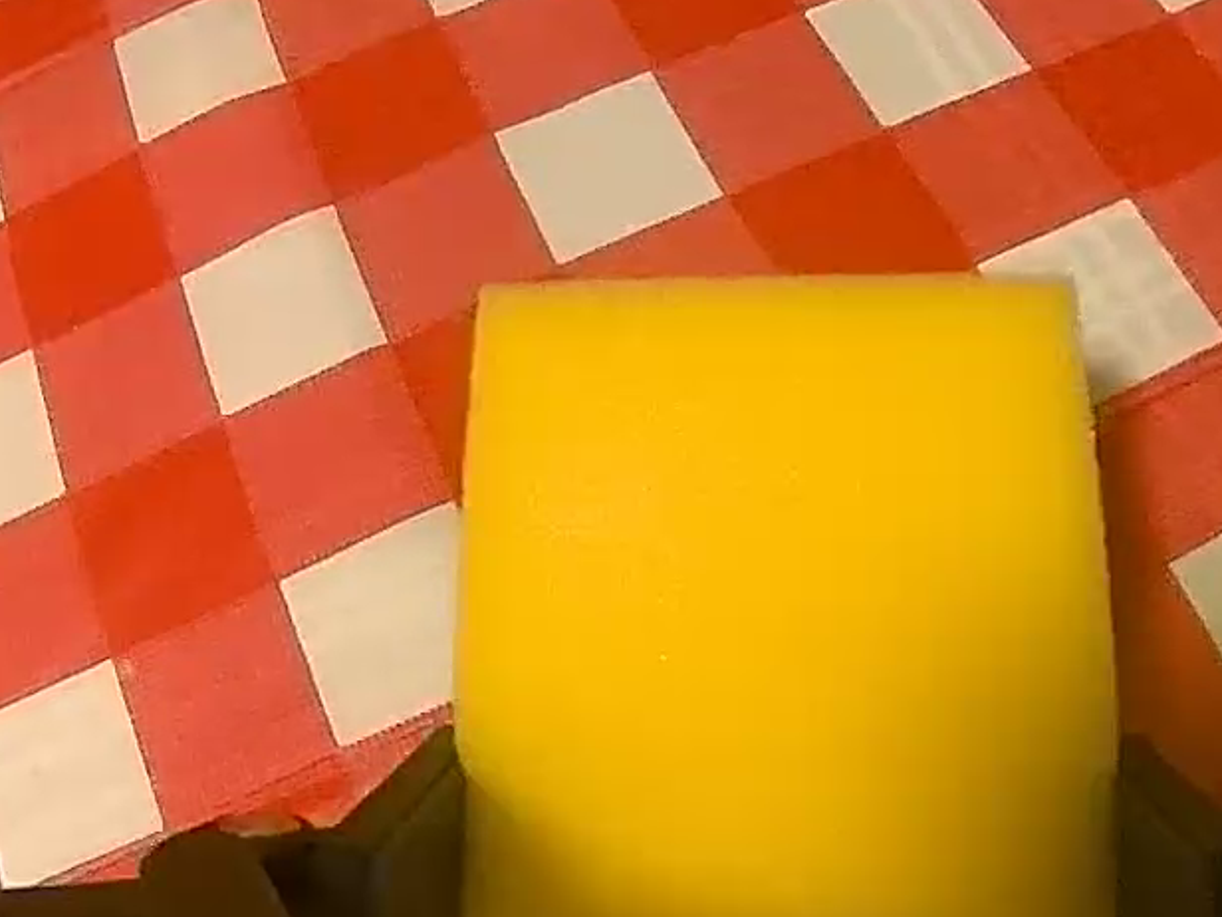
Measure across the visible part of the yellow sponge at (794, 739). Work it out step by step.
Physical span ~ 6.3 cm
Edge pixels: (460, 744), (1114, 736)
Apparent span = sqrt((1114 - 460)**2 + (744 - 736)**2) = 654 px
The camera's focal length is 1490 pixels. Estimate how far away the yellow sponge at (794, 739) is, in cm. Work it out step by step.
Depth = focal length * physical span / apparent span = 1490 * 6.3 / 654 = 14.4 cm
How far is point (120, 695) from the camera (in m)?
0.19
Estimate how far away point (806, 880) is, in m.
0.13
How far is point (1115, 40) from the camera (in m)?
0.23
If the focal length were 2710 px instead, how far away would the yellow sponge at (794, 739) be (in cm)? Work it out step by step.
Depth = focal length * physical span / apparent span = 2710 * 6.3 / 654 = 26.1 cm
